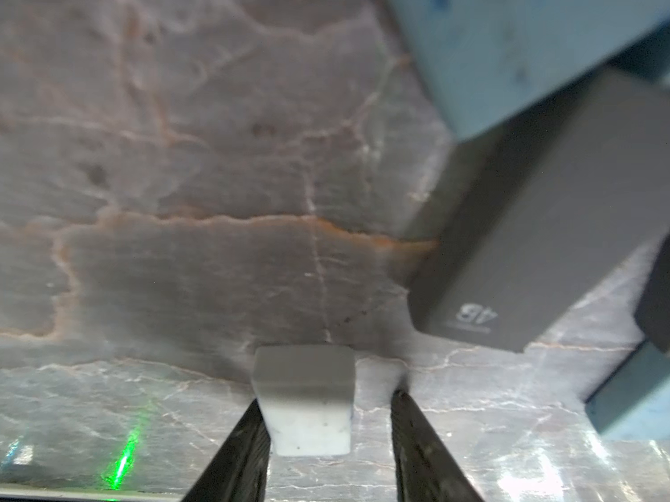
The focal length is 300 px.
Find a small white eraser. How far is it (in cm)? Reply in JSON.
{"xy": [303, 378], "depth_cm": 7.2}
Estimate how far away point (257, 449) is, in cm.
8.2
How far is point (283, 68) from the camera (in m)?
0.038
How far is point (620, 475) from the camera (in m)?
0.139
